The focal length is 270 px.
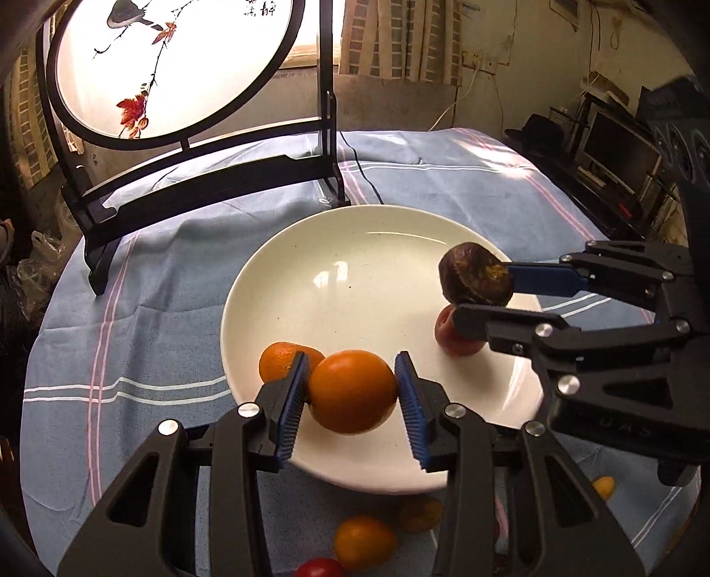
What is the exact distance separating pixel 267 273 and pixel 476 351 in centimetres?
17.9

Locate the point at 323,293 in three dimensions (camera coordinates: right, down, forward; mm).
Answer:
(-24, 1, 236)

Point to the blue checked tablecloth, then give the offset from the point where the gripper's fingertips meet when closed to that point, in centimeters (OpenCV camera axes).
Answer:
[443, 177], offset (14.9, -21.9, 26.5)

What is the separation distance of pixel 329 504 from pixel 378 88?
111.5 cm

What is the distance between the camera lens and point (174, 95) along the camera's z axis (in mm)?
186

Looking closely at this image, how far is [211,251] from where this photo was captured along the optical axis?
0.915ft

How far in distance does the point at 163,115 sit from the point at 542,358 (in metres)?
0.364

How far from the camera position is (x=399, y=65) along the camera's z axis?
60.5 centimetres

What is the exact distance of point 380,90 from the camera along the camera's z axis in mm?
808

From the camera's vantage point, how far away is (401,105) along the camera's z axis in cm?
86.3

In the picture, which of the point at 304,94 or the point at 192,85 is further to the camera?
the point at 304,94

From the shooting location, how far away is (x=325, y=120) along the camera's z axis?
27.1 centimetres

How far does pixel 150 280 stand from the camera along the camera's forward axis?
0.239 metres

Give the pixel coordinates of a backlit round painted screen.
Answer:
(173,66)

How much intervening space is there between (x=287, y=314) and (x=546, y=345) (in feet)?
0.616

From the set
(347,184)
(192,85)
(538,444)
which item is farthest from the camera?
(347,184)

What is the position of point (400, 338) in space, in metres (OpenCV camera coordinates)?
(0.038, 0.037, 0.210)

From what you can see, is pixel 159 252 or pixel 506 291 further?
pixel 159 252

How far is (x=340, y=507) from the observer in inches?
5.22
